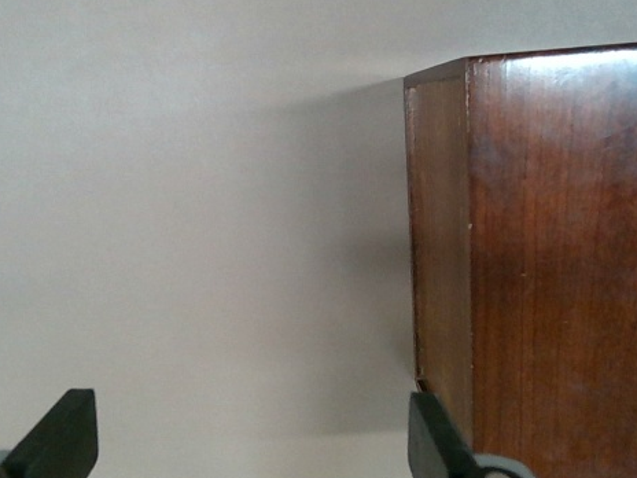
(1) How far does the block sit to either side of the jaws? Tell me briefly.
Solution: Compared with the fingertips, the block sits off to the side by 199 mm right.
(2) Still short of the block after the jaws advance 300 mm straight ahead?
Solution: No.
